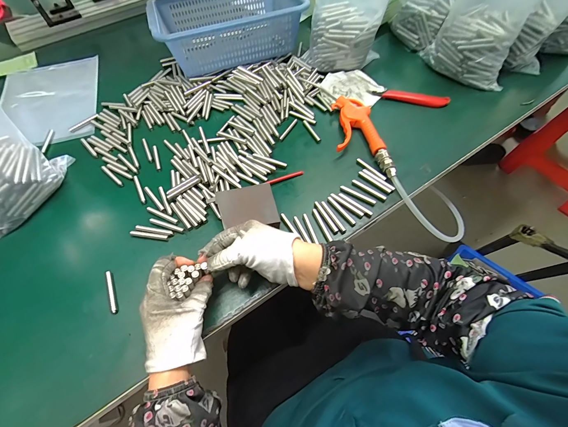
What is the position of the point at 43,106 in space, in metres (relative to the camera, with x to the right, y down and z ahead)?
(-0.505, -0.225, 0.566)

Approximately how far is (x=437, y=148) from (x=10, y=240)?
71.7cm

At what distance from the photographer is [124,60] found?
2.490 feet

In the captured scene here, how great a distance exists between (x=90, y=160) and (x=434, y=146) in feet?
2.024

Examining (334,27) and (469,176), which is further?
(469,176)

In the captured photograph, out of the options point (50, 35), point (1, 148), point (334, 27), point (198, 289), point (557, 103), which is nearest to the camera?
point (198, 289)

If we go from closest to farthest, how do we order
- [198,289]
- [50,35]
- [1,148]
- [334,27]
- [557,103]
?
[198,289]
[1,148]
[334,27]
[50,35]
[557,103]

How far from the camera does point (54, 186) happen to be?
0.432 m

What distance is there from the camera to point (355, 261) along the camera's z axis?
0.293 metres

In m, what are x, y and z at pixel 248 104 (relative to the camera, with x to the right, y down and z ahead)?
(-0.069, -0.214, 0.532)

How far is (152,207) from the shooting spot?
1.374 ft

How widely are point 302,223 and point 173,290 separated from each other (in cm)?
19.1

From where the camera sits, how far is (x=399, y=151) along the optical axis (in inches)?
18.15

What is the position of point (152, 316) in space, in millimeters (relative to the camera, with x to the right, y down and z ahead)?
(-135, 105, 277)

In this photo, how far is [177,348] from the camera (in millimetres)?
272

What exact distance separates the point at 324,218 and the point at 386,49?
537 millimetres

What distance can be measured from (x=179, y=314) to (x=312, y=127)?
380mm

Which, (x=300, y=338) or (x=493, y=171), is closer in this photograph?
(x=300, y=338)

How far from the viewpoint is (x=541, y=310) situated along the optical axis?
0.229m

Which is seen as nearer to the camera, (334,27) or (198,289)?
(198,289)

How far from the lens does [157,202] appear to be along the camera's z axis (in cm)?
42.1

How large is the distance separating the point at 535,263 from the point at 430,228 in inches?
28.57

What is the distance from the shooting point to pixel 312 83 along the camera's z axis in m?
0.538
